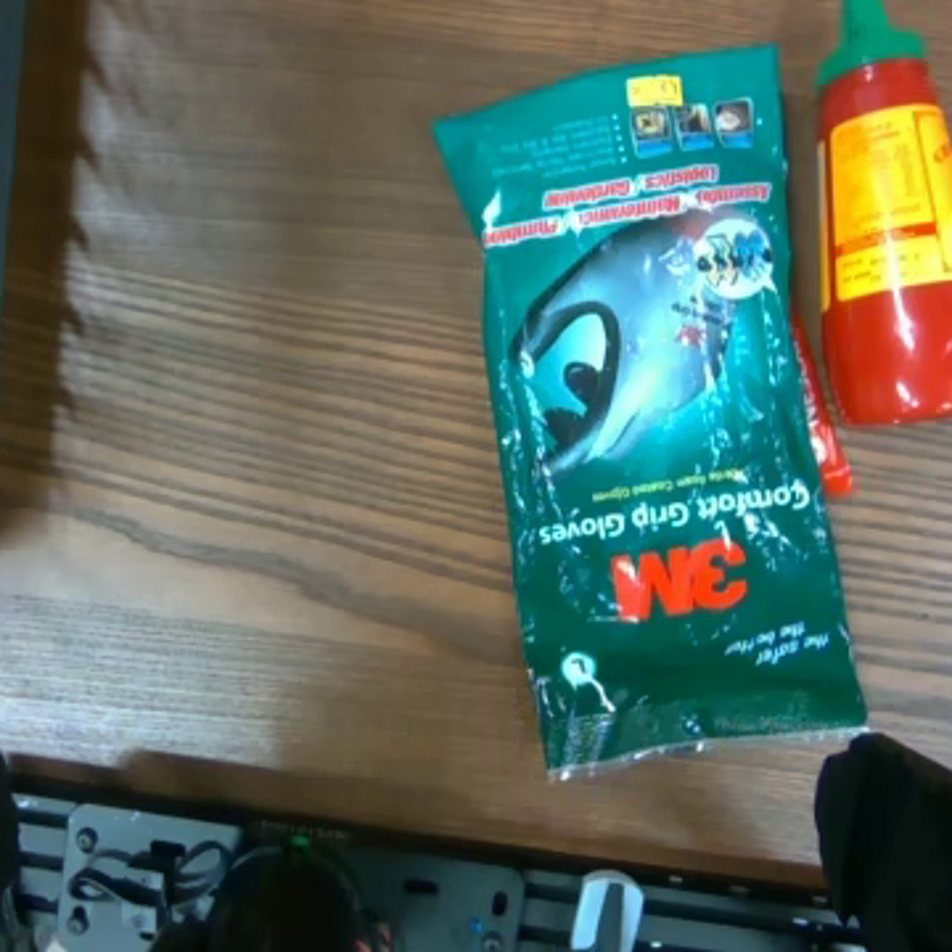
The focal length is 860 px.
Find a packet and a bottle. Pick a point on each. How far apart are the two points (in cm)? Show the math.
Packet: pixel (620, 170), depth ≈ 33.9 cm
Bottle: pixel (908, 305), depth ≈ 32.1 cm
Gap across the image ≈ 11.9 cm
Depth gap = 33.9 − 32.1 = 1.8 cm
Total distance = √(gap across the image² + depth gap²) = √(11.9² + 1.8²) = 12.0 cm
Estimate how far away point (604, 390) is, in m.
0.358
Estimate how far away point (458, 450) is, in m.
0.383
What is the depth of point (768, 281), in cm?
34.4
